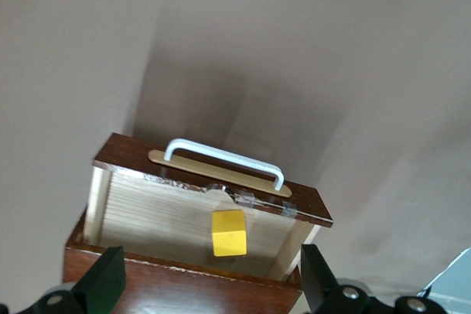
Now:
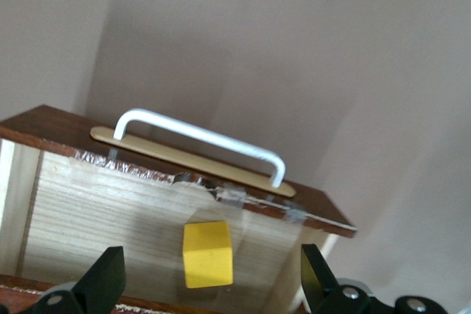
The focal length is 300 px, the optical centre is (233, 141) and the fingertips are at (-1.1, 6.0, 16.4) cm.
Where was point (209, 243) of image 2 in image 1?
[229, 227]
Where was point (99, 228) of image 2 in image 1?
[152, 214]
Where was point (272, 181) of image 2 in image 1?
[275, 185]
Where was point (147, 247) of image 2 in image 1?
[185, 227]
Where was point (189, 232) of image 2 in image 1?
[215, 218]
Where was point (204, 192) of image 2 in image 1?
[226, 195]
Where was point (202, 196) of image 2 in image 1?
[224, 195]
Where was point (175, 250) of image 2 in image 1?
[205, 229]
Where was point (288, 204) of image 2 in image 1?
[285, 204]
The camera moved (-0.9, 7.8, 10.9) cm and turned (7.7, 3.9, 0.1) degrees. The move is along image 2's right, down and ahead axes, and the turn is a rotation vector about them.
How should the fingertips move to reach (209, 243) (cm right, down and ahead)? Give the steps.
In image 1: (229, 227)
Lens distortion: small
Without the rotation = (229, 227) rotated by (-7.7, -3.9, -0.1) degrees = (208, 273)
Parallax in y = 273 − 243 = 30 px
Pixels from centre = 273 − 141 = 132 px
Depth = (focal length × move down − pixels from centre × move ahead) ÷ parallax = (300 × 7.8 − 132 × 10.9) ÷ 30 = (2340 − 1438.8) ÷ 30 = 901.2 ÷ 30 = 30.0 cm
Right of the camera = (x − centre x) × depth ÷ focal length = (209 − 233) × 30.0 ÷ 300 = -2.4 cm
Down from the camera = (y − centre y) × depth ÷ focal length = (243 − 141) × 30.0 ÷ 300 = 10.2 cm
Offset = (right, down, depth) − fingertips = (-2.4, 10.2, 30.0) − (-1.1, 6.0, 16.4) = (-1.3, 4.2, 13.6) cm
Is that point where the fingertips would close? no
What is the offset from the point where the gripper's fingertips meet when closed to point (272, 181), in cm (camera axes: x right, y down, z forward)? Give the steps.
In image 1: (275, 185)
Lens distortion: small
Without the rotation = (275, 185) rotated by (-7.7, -3.9, -0.1) degrees = (255, 227)
Parallax in y = 227 − 181 = 46 px
Pixels from centre = 227 − 141 = 86 px
Depth = (focal length × move down − pixels from centre × move ahead) ÷ parallax = (300 × 7.8 − 86 × 10.9) ÷ 46 = (2340 − 937.4) ÷ 46 = 1402.6 ÷ 46 = 30.5 cm
Right of the camera = (x − centre x) × depth ÷ focal length = (272 − 233) × 30.5 ÷ 300 = 4.0 cm
Down from the camera = (y − centre y) × depth ÷ focal length = (181 − 141) × 30.5 ÷ 300 = 4.1 cm
Offset = (right, down, depth) − fingertips = (4.0, 4.1, 30.5) − (-1.1, 6.0, 16.4) = (5.1, -1.9, 14.1) cm
Is that point where the fingertips would close? no
